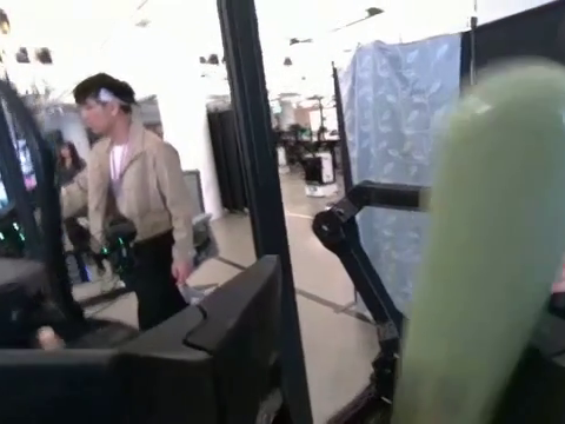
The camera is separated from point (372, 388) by 0.74 m.
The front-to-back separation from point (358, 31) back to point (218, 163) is 0.77 m.
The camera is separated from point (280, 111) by 4.23 m.
